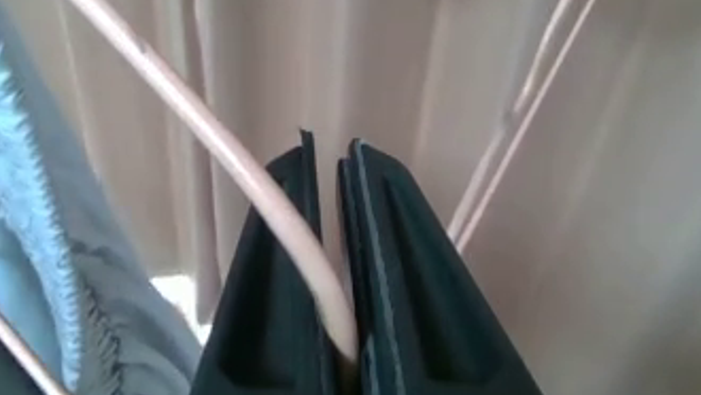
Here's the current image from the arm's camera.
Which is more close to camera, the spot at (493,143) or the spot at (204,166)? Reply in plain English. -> The spot at (493,143) is closest.
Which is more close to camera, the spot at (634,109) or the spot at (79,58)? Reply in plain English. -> The spot at (634,109) is closest.
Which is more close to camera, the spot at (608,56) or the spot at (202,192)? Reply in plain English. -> The spot at (608,56) is closest.
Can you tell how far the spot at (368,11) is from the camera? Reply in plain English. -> I'd say 71.0 cm.
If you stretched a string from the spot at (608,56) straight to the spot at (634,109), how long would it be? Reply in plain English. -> Around 6.7 cm, point to point.
